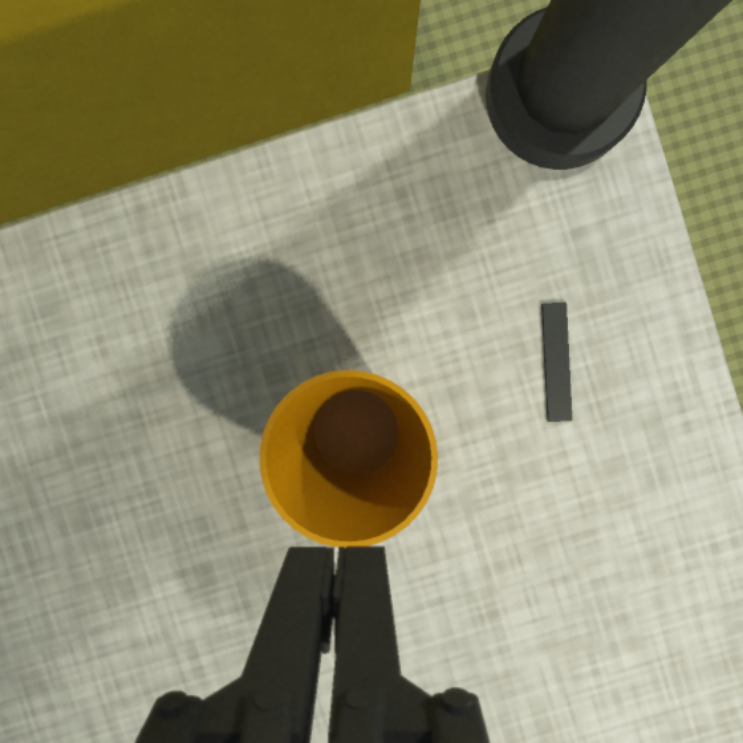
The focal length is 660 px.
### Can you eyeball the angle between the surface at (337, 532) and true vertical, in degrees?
7

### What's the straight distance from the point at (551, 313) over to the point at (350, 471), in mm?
154

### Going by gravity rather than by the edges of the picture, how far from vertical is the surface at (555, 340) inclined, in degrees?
90

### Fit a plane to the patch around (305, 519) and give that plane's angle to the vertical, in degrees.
7

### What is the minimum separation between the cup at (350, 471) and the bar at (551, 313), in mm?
87

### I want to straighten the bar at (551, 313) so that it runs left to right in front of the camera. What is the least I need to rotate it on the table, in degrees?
87

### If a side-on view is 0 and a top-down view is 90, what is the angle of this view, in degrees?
88

